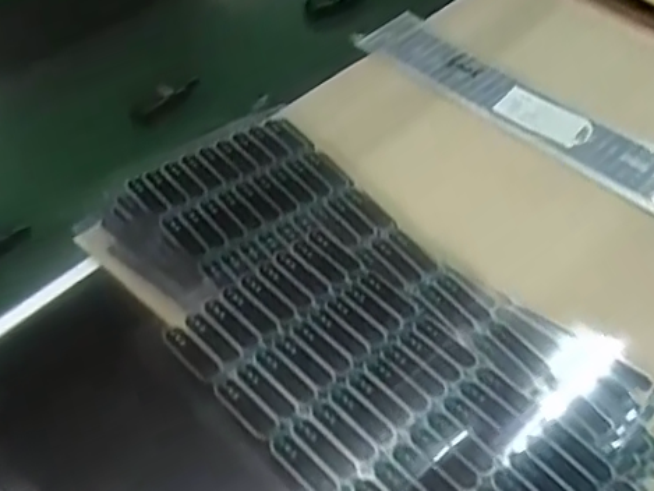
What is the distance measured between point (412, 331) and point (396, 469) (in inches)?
3.20

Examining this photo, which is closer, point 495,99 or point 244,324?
point 244,324

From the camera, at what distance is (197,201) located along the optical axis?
0.477 meters

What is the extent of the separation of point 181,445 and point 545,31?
56.3 cm

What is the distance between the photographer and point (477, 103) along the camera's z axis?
585 mm

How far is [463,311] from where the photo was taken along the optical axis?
44.1 cm

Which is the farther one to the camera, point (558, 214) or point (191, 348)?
point (558, 214)

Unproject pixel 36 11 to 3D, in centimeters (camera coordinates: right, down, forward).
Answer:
(-25.2, -20.3, 67.3)

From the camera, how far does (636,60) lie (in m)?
0.709

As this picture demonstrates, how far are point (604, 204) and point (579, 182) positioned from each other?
0.88 inches

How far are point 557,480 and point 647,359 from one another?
0.219 m

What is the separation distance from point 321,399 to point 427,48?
331 millimetres

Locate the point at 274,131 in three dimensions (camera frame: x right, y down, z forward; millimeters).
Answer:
(-36, -76, 530)

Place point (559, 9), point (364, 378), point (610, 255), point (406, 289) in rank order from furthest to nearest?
point (559, 9) → point (610, 255) → point (406, 289) → point (364, 378)

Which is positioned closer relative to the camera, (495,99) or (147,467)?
(147,467)

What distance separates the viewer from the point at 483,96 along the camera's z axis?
589mm

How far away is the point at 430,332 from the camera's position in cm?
42.9

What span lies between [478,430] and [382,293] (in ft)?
0.306

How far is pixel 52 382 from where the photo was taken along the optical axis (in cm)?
38.9

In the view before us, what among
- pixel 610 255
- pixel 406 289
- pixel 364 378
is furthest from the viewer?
pixel 610 255

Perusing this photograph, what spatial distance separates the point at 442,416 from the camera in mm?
396

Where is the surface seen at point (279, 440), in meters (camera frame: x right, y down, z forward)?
(-0.023, 0.093, 0.378)

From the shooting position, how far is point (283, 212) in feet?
1.568
